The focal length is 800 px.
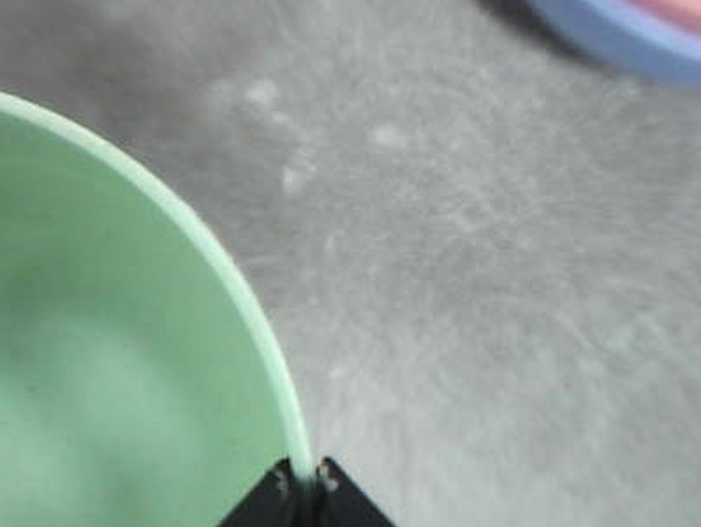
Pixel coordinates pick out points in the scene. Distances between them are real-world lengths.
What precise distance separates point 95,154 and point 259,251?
149 millimetres

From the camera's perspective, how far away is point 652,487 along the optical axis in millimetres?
265

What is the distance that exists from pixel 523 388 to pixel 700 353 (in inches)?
2.33

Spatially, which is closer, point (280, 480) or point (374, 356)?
point (280, 480)

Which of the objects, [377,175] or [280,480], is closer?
[280,480]

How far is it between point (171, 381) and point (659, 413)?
17.6 cm

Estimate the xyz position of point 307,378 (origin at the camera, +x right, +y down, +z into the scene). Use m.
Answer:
(-0.014, 0.038, 0.265)

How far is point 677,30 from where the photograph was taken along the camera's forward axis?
0.21m

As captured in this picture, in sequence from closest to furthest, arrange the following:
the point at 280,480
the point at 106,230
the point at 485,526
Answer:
1. the point at 280,480
2. the point at 106,230
3. the point at 485,526

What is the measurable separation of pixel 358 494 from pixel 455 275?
0.544 ft

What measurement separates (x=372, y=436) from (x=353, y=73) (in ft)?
0.41

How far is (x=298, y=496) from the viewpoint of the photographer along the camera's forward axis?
0.377ft

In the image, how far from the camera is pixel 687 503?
0.867 feet

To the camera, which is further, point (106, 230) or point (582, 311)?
point (582, 311)

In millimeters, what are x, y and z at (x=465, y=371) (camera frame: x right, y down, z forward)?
(39, 36, 268)

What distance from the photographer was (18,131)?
12.9 centimetres

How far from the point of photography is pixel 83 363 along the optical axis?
17.0 centimetres

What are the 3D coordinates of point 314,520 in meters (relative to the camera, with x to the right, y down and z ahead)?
(-0.005, 0.037, 0.113)

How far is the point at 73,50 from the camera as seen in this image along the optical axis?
28.1cm

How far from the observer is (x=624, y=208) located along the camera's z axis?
0.28m

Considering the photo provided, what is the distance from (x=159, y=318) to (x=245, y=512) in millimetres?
64

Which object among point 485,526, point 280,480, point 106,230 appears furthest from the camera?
point 485,526

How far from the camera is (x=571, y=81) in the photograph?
11.24 inches
